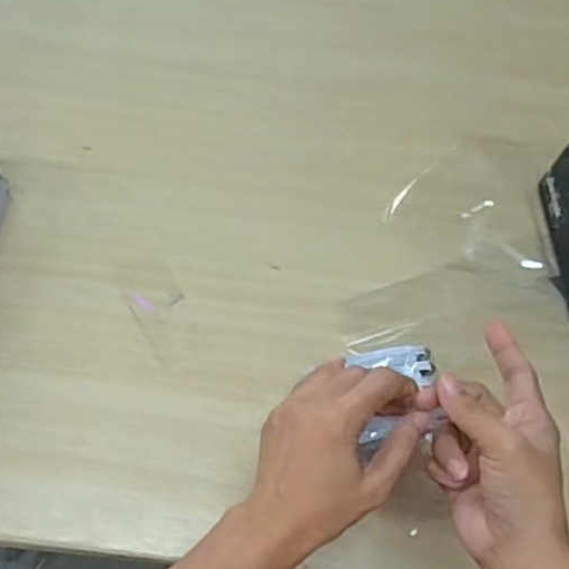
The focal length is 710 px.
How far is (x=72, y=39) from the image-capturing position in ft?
2.478

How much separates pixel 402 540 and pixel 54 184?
17.62 inches

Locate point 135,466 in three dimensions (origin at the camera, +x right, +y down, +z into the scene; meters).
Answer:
(-0.122, 0.148, 0.557)

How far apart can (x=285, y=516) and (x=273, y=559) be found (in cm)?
2.5

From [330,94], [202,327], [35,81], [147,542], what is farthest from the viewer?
[330,94]

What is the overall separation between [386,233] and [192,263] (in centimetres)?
18.1

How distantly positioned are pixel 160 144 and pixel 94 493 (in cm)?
35.3

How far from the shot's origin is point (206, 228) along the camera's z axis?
66.9cm

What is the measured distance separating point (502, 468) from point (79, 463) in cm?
33.1

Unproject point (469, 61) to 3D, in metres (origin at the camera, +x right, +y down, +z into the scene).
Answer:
(0.204, -0.246, 0.846)

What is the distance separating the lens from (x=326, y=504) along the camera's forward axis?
15.39 inches

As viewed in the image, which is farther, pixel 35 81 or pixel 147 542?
pixel 35 81

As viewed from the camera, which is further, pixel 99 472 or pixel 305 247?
pixel 305 247

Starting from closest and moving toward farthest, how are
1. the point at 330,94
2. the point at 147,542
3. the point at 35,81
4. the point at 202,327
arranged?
the point at 147,542 → the point at 202,327 → the point at 35,81 → the point at 330,94

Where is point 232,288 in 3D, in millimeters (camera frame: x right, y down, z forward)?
(-49, 6, 642)

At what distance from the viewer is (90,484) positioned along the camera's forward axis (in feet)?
1.793

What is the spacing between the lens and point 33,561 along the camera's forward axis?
4.597 feet

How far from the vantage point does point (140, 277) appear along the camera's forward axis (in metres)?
0.636

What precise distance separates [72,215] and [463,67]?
0.470m

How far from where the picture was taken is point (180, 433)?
57.1cm

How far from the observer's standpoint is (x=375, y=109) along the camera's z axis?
78.9 centimetres

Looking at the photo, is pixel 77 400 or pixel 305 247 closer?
pixel 77 400

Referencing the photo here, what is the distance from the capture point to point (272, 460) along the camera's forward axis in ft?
1.340
